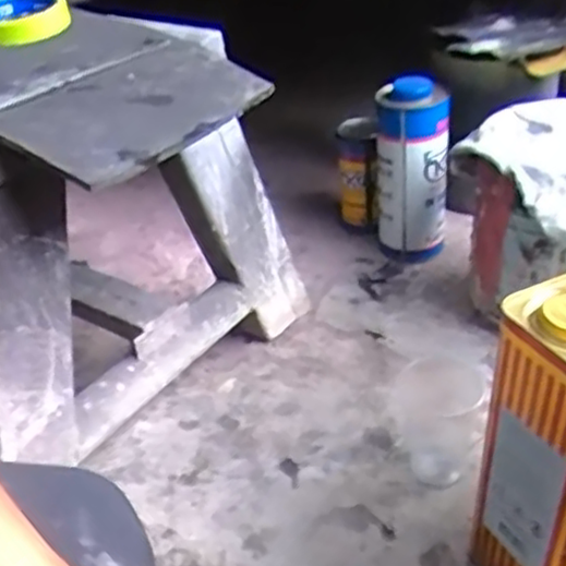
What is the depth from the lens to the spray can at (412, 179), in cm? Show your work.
Opposite edges: (412, 75), (412, 261)
Actual size parallel to the image plane ~ 22.8 cm
Size in the image = 261 - 75 = 186 px
Focal length ~ 760 px
Depth = focal length * actual size / size in the image = 760 * 22.8 / 186 = 93.2 cm
